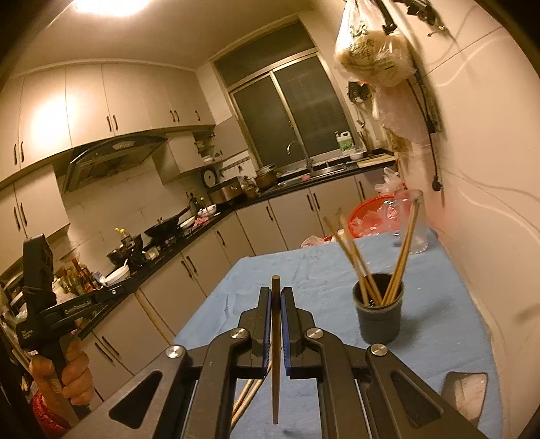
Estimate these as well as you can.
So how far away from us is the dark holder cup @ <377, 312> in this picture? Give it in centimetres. 25
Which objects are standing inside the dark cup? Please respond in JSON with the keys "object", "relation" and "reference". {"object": "wooden sticks", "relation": "in", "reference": "dark cup"}
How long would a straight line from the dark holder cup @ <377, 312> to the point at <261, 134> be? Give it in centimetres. 224
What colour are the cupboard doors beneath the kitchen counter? White or off-white
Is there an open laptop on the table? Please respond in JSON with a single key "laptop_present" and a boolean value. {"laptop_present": false}
